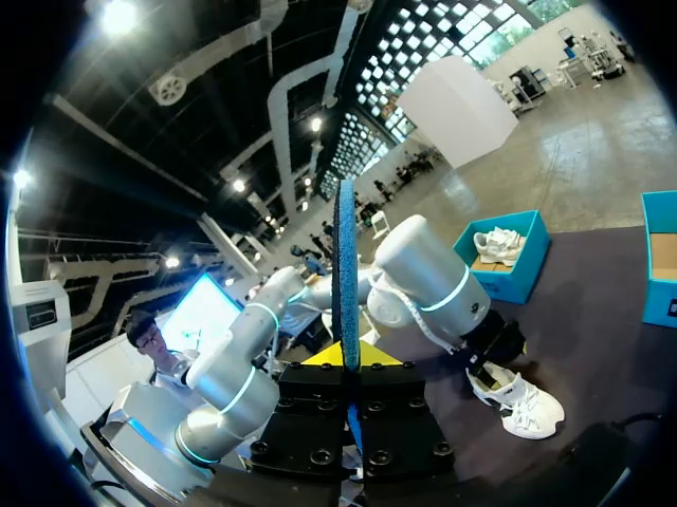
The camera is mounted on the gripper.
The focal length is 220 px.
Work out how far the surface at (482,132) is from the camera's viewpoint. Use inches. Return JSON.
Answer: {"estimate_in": 167.7}
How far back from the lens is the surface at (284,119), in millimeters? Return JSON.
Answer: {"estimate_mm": 5617}
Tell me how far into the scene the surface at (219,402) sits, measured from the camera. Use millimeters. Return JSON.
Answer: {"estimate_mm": 269}
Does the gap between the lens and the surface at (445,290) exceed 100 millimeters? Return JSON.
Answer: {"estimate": true}
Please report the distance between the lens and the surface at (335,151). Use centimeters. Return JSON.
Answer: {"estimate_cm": 806.0}
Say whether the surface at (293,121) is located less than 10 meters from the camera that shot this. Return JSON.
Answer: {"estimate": true}
